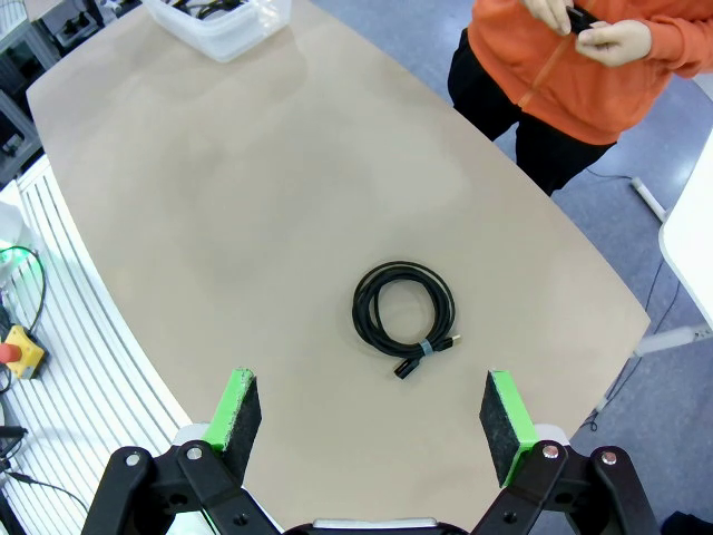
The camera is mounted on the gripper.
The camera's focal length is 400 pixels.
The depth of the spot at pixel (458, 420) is 48 centimeters.
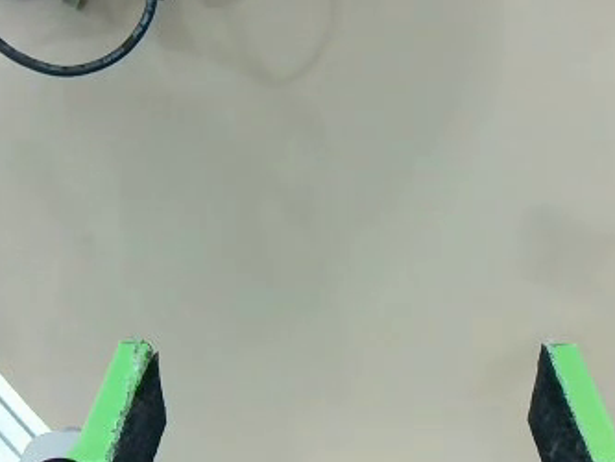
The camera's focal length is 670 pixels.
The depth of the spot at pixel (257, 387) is 43 centimeters.
